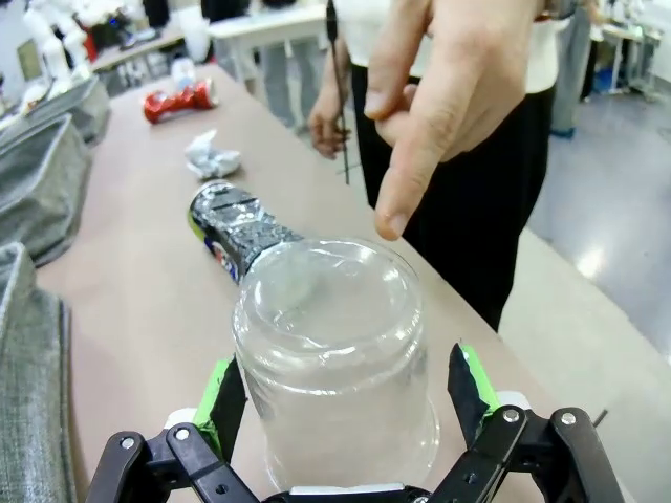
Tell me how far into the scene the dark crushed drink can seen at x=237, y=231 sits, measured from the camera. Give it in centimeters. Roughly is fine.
24 cm
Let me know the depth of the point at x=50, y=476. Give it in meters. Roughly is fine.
0.13 m
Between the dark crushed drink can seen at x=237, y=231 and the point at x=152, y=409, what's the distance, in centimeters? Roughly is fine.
13 cm
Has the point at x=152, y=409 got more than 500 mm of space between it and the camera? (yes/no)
no
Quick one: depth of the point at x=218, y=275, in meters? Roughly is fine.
0.28 m
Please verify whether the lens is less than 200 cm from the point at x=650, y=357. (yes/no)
yes
